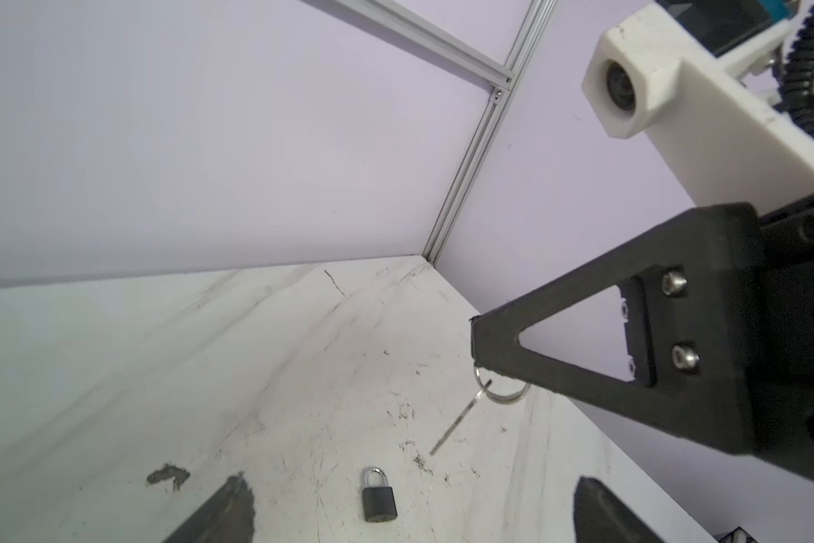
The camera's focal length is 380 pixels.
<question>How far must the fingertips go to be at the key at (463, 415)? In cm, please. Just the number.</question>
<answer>44.6</answer>
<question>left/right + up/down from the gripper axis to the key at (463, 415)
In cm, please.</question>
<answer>6.7 right and 29.4 down</answer>
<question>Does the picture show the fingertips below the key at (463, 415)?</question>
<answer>yes</answer>
